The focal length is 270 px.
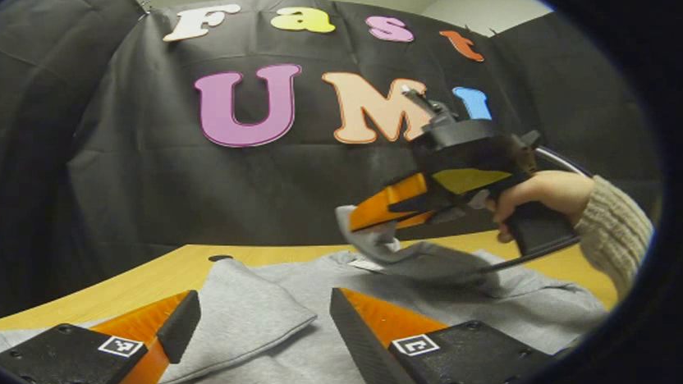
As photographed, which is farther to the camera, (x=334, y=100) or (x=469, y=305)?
(x=334, y=100)

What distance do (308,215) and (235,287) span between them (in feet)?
1.29

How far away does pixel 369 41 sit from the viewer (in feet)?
2.26

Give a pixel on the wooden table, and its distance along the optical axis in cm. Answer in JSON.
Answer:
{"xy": [153, 276], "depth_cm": 33.2}

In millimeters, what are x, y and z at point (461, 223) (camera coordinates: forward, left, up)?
(742, -375, -104)

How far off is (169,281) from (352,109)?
0.60 m

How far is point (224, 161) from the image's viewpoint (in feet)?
1.95

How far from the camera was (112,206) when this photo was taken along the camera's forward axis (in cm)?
51.3

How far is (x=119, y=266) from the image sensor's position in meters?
0.51

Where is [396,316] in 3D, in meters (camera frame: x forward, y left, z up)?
(0.115, -0.031, -0.068)

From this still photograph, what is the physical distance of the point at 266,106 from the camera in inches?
24.00

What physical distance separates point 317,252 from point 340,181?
0.20 metres

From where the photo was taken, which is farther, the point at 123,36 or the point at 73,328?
the point at 123,36

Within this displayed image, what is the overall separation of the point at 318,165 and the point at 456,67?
2.099 feet

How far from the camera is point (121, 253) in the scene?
0.52 meters

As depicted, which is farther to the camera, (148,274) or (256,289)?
(148,274)

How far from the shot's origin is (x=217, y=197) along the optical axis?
0.59 m

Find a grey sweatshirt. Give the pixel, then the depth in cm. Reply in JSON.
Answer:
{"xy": [302, 379], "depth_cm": 13.4}

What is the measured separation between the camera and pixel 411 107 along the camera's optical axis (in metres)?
0.70
